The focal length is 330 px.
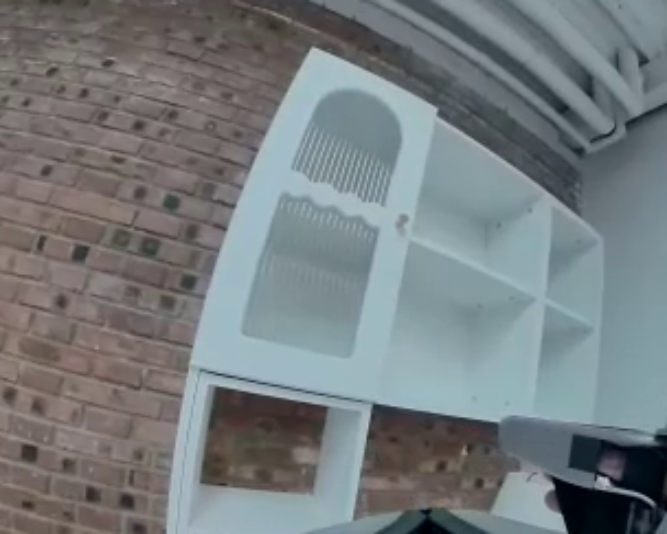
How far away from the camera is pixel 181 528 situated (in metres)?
0.399

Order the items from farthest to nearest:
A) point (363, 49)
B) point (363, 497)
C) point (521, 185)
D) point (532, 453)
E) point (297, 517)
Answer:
point (363, 49), point (521, 185), point (363, 497), point (297, 517), point (532, 453)

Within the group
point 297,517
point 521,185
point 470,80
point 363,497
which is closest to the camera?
point 297,517

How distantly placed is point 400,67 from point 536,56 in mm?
491

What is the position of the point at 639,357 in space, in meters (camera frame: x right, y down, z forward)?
(1.075, 0.264, 0.827)

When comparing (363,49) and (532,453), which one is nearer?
(532,453)

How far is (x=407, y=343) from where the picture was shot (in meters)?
0.829

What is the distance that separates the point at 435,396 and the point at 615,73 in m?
1.326

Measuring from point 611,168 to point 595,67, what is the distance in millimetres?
565

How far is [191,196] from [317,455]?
72.1 centimetres

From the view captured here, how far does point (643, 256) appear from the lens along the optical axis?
0.958 m

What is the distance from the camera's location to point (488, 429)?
903 millimetres

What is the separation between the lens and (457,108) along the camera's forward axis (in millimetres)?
1230

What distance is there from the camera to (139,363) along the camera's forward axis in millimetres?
719

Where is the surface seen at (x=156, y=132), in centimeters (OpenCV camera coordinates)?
(-46.8, -36.3, 87.6)

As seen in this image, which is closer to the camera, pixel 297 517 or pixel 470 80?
pixel 297 517

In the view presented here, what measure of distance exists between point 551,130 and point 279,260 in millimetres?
1609

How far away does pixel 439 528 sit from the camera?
0.075 meters

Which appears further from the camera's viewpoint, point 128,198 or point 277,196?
point 128,198

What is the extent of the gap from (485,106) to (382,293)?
1163mm

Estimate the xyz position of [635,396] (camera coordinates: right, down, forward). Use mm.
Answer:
(1040, 402, 782)

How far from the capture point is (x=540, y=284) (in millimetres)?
733

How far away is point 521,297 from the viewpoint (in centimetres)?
73.6
